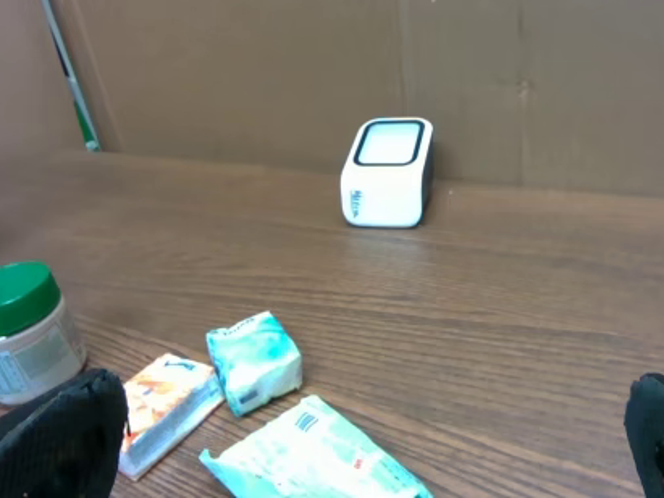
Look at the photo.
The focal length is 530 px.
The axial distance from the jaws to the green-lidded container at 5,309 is 0.21 metres.
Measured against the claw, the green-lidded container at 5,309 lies left.
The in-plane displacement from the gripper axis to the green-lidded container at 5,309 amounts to 0.25 metres to the left and 0.14 metres down.
